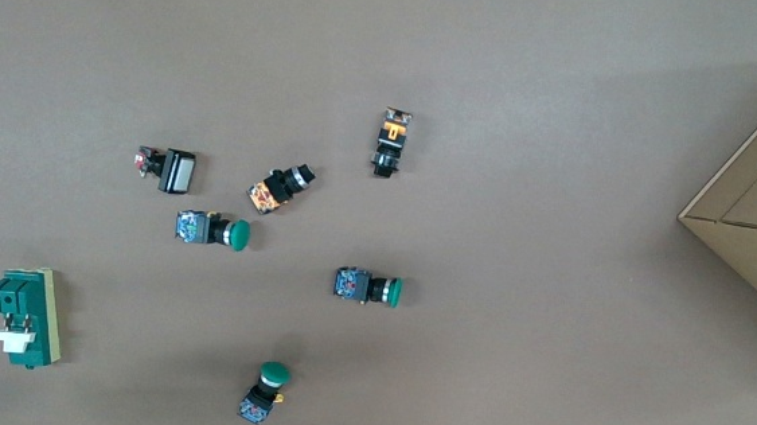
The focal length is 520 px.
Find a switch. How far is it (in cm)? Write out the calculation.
Position in the image: (26, 319)
Edges: (30, 271), (30, 367)
Apparent span = 367 - 271 = 96 px
Real span ≈ 12.2 cm
Depth = focal length · real span / apparent span = 520 · 12.2 / 96 = 66.1 cm
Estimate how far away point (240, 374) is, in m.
0.683
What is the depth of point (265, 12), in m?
0.591
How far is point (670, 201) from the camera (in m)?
0.631
